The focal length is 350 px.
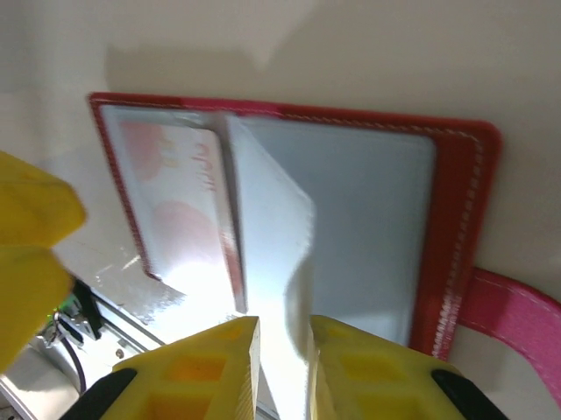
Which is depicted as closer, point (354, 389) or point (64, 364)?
point (354, 389)

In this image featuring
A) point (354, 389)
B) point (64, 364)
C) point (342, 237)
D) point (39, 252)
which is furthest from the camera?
point (64, 364)

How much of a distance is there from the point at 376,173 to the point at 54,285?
0.087 meters

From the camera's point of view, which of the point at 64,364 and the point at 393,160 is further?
the point at 64,364

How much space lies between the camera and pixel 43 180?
0.107 metres

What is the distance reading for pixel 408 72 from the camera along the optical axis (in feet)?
0.265

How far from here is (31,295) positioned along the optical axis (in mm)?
80

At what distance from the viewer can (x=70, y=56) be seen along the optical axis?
15.5 centimetres

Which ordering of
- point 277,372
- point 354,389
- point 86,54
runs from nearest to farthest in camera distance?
point 354,389 < point 86,54 < point 277,372

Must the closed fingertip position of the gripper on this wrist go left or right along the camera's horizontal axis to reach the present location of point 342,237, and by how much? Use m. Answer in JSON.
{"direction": "right", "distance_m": 0.019}

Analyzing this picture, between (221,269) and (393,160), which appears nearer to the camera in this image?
(393,160)

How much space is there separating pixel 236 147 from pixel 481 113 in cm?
7.3

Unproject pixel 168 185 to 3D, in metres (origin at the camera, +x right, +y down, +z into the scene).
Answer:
(-0.048, -0.011, 0.151)

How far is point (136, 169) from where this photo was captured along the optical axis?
160 millimetres

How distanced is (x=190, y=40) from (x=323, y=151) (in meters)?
0.059

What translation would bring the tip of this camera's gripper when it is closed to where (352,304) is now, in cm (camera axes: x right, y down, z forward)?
(2.4, -0.1, 2.5)

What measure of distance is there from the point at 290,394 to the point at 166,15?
0.179 m

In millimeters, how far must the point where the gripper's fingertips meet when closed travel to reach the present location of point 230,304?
83

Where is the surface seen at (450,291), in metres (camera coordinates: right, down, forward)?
(0.049, 0.023, 0.097)

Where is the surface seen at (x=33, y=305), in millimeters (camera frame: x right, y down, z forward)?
(-58, 23, 81)

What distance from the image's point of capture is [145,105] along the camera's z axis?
0.452ft

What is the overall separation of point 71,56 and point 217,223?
103 mm

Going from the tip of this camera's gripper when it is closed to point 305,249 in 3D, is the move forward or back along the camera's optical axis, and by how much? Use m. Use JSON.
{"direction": "forward", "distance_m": 0.026}

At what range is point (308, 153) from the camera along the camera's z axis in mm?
103

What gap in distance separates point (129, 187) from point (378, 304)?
0.129 metres

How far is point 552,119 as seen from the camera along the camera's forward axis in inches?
2.74

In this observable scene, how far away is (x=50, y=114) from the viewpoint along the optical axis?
7.54 inches
